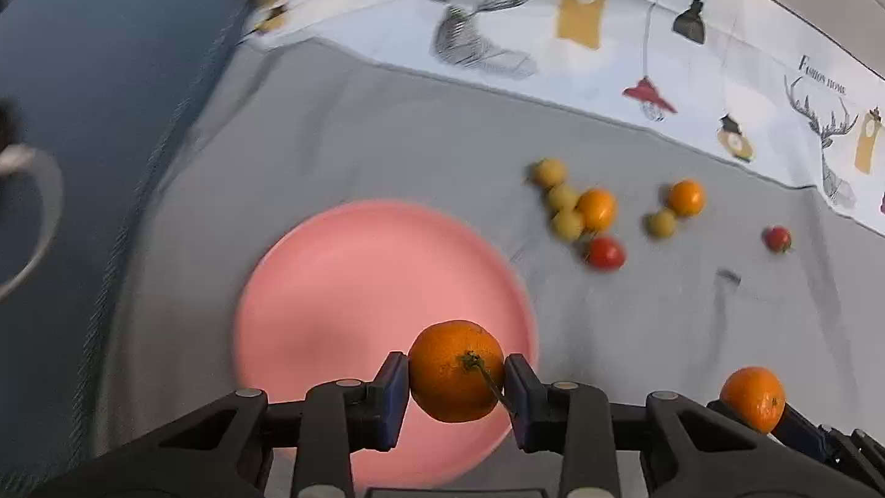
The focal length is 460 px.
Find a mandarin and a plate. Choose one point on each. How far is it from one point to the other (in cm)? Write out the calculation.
Mandarin: at (457, 370), depth: about 13.1 cm
Plate: at (349, 310), depth: about 31.0 cm
Offset across the image: about 7.6 cm
Depth offset = 31.0 - 13.1 = 17.9 cm
Total distance = sqrt(offset across the image^2 + depth offset^2) = sqrt(7.6^2 + 17.9^2) = 19.4 cm
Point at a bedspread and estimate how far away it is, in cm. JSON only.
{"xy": [349, 138], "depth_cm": 38.7}
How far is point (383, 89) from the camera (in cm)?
42.6
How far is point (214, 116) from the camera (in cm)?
35.9
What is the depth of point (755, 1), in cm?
49.9
